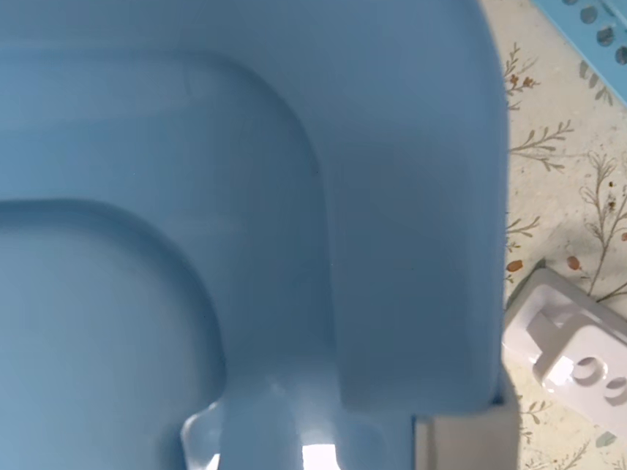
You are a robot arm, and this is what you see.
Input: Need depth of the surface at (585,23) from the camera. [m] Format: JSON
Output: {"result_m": 0.215}
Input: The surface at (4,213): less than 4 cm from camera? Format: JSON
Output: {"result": false}
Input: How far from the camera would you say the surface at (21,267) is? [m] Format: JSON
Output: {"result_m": 0.083}
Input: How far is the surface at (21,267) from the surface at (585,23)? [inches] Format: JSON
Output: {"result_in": 9.1}
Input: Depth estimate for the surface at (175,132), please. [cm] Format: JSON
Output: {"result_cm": 7.4}
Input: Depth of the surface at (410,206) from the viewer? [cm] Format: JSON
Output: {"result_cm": 6.7}
